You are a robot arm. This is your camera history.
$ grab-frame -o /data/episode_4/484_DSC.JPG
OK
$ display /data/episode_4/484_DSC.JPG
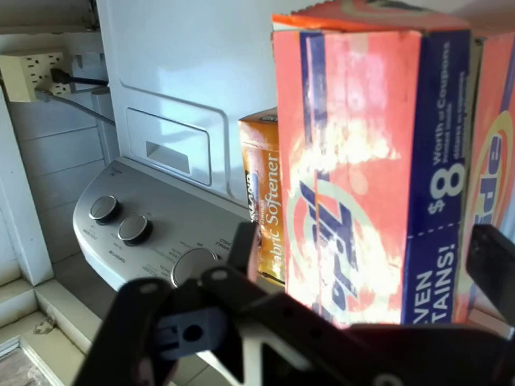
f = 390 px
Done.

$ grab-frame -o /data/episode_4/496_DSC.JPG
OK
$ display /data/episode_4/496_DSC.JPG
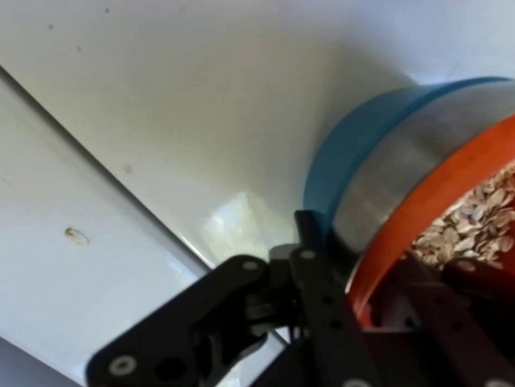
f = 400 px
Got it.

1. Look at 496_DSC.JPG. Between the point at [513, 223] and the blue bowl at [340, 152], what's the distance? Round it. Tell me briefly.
Around 10 centimetres.
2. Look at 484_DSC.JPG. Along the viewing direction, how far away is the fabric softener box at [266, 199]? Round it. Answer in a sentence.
Its depth is about 38 centimetres.
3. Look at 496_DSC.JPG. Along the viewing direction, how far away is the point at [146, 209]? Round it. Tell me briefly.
Approximately 18 centimetres.
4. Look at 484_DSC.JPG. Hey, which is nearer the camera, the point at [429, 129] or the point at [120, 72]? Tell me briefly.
Closer: the point at [429, 129]
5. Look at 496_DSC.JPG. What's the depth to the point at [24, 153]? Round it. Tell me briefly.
Estimated at 15 centimetres.
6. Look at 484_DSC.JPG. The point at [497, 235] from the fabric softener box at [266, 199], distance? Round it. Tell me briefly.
Roughly 26 centimetres in a straight line.
